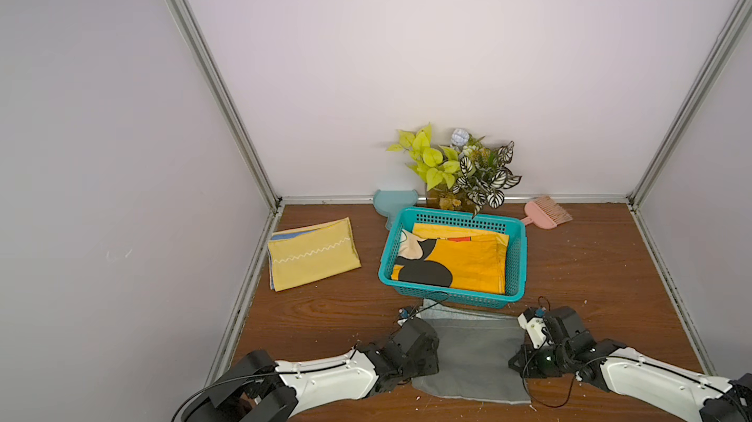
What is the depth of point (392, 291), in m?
0.991
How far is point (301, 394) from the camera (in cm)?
47.7
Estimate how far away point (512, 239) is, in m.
1.053
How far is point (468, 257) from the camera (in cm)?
102.8
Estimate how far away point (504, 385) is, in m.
0.849
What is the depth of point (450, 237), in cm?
108.3
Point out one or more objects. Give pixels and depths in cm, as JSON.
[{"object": "mustard zigzag pillowcase", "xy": [325, 249], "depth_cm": 110.0}, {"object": "teal dustpan", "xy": [389, 203], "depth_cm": 122.2}, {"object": "artificial green plant", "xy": [467, 174], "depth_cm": 94.3}]
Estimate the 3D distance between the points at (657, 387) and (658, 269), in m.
0.671
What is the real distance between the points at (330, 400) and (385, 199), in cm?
77.3
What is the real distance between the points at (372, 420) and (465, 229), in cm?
53.3
